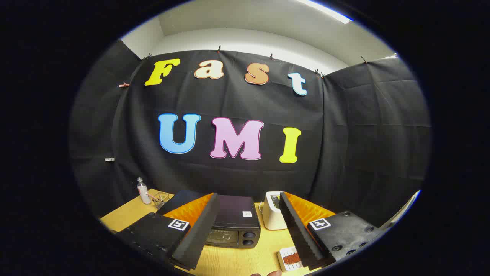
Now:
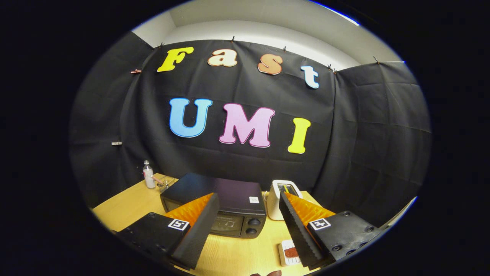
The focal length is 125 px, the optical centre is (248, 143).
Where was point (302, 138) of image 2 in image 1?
[293, 147]
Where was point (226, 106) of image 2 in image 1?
[214, 121]
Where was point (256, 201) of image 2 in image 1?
[249, 215]
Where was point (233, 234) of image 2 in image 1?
[231, 245]
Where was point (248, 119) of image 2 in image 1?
[237, 133]
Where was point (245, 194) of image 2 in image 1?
[238, 209]
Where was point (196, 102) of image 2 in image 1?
[185, 117]
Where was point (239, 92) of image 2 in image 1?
[227, 105]
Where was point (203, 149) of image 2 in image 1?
[195, 164]
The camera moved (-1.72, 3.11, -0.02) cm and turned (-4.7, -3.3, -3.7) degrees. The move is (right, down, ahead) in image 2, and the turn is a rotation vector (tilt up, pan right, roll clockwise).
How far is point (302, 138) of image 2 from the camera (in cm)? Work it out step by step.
Match in image 1: (293, 147)
Lens distortion: small
Corrected for the turn = (293, 147) rotated by (4.7, 3.3, 3.7) degrees = (301, 140)
Shift in y = 140 - 138 = 2 px, too small to triangulate
Depth by eye ≈ 97.6 cm
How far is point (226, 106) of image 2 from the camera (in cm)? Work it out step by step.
Match in image 1: (214, 121)
Lens distortion: too large to triangulate
Depth by eye ≈ 84.2 cm
